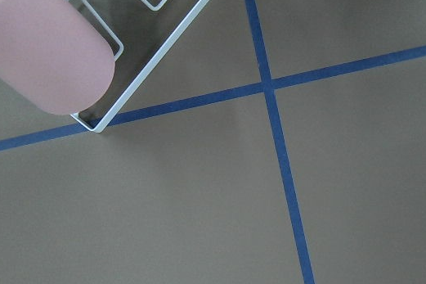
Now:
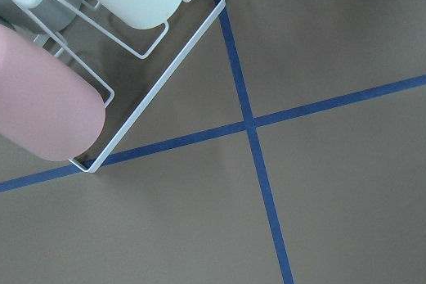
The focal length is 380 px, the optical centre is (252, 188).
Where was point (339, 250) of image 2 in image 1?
[358, 222]
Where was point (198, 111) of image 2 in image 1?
[212, 70]
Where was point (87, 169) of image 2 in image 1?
[92, 128]
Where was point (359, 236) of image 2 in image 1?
[379, 209]
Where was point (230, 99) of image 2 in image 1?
[247, 58]
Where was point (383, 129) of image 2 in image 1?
[410, 96]
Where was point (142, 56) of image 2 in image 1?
[155, 7]
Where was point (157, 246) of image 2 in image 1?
[165, 213]
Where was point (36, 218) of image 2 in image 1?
[37, 180]
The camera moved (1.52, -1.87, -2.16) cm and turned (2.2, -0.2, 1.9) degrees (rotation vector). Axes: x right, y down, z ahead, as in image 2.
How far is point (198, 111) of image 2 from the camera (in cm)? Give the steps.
In image 1: (212, 70)
Lens distortion: small
Corrected for the turn = (212, 70) rotated by (-2.2, 0.2, -1.9) degrees = (210, 87)
Disparity in y = 87 − 111 = -24 px
Pixels from centre = 87 − 188 = -101 px
Depth = (focal length × move down − pixels from centre × move ahead) ÷ disparity = (380 × (-1.87) − (-101) × (-2.16)) ÷ (-24) = (-710.6 − 218.16) ÷ (-24) = -928.76 ÷ (-24) = 38.7 cm
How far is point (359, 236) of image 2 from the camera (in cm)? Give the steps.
In image 1: (379, 209)
Lens distortion: small
Corrected for the turn = (379, 209) rotated by (-2.2, 0.2, -1.9) degrees = (382, 219)
Disparity in x = 382 − 359 = 23 px
Pixels from centre = 382 − 252 = 130 px
Depth = (focal length × move right − pixels from centre × move ahead) ÷ disparity = (380 × 1.52 − 130 × (-2.16)) ÷ 23 = (577.6 − (-280.8)) ÷ 23 = 858.4 ÷ 23 = 37.3 cm
